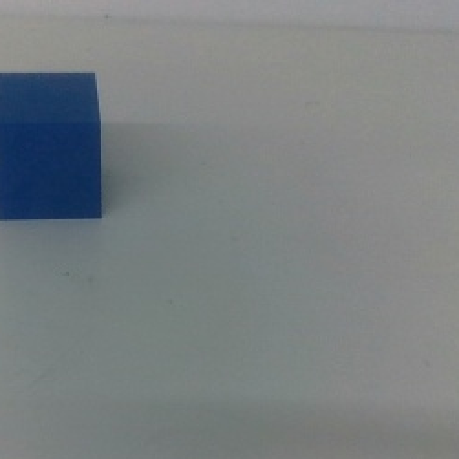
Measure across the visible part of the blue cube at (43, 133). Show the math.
Real size: about 6.9 cm
Edges: (43, 74), (43, 218)
Size in the image = 218 - 74 = 144 px
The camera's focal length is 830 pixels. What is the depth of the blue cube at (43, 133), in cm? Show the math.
Distance from the camera = focal length * real size / size in the image = 830 * 6.9 / 144 = 39.8 cm
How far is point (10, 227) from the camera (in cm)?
38.9
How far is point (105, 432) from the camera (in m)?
0.289
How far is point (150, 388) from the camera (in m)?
0.306
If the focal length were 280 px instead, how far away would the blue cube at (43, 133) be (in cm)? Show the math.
Distance from the camera = focal length * real size / size in the image = 280 * 6.9 / 144 = 13.4 cm
